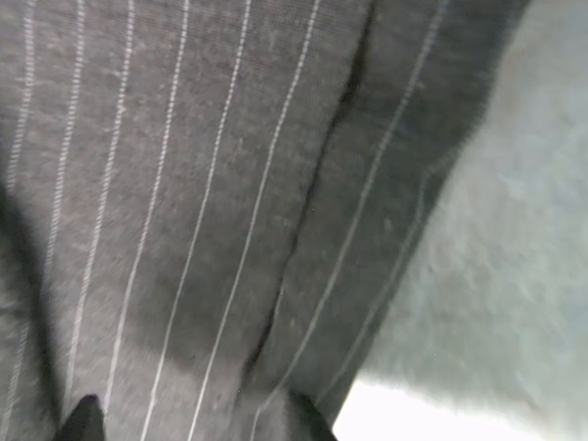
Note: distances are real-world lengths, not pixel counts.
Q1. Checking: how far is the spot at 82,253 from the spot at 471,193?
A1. 0.085 m

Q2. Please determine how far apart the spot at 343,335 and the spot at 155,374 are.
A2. 0.046 m

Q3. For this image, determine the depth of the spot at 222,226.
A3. 0.095 m

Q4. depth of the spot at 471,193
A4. 0.099 m

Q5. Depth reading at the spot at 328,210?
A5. 0.092 m

